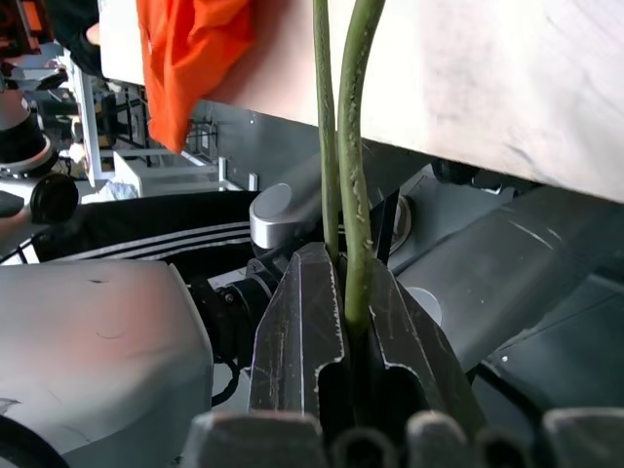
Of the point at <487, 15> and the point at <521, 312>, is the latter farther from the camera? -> Yes.
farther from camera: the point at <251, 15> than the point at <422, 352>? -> Yes.
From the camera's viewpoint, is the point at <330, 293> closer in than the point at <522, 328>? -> Yes.
